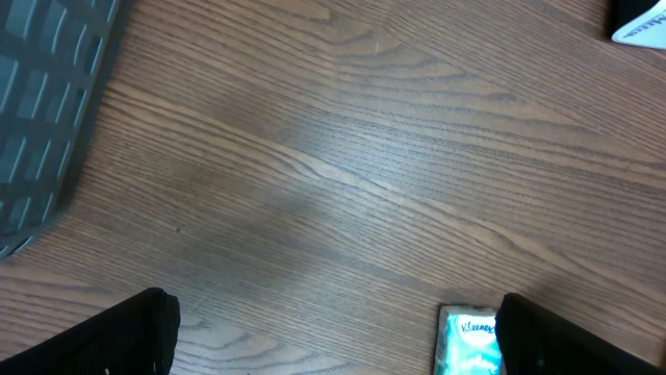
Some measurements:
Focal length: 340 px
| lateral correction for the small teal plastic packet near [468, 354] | right |
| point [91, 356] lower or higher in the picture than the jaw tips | lower |
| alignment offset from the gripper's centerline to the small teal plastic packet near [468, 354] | right 116 millimetres and down 184 millimetres |
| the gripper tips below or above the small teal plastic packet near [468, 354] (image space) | above |
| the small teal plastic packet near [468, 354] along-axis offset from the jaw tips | 127 millimetres |
